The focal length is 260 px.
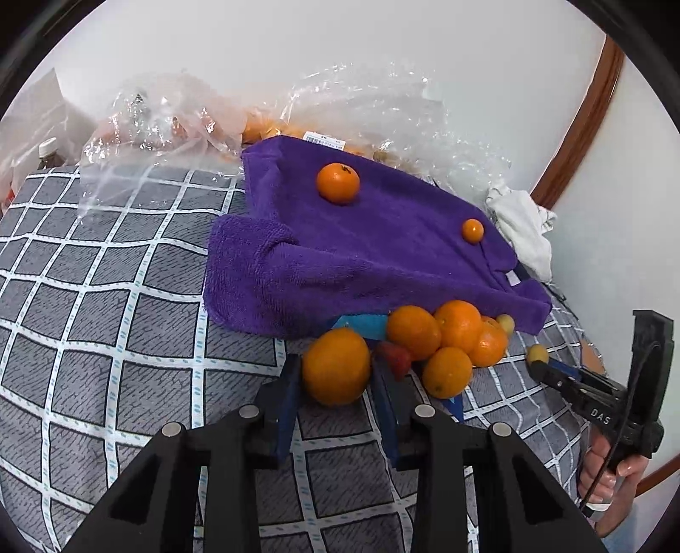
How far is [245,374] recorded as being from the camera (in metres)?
0.11

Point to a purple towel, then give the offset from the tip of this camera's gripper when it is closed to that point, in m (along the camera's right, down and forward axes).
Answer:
[374, 251], offset (0.033, -0.071, 0.086)

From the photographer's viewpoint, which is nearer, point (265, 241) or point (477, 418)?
point (265, 241)

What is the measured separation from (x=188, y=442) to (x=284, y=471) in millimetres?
49

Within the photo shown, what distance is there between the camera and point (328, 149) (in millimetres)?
271

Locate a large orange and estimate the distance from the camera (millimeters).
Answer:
(336, 365), 109 millimeters

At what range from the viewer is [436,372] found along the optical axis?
0.14m

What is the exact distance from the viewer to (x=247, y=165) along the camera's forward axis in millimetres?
195

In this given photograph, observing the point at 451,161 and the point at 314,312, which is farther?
the point at 451,161

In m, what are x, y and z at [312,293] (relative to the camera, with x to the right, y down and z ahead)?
(-0.012, -0.001, 0.135)

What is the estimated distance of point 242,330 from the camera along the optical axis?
12.8 cm

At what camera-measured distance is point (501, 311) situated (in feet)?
0.68

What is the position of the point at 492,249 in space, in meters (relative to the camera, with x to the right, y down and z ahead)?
(0.227, -0.066, 0.325)

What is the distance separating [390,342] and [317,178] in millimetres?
173

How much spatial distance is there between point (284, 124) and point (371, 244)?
22.8 centimetres

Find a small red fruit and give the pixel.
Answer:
[393,355]

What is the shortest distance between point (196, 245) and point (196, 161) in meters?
0.11

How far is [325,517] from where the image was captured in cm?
8.2

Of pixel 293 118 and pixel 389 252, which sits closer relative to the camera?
pixel 389 252

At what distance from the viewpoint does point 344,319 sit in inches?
6.21
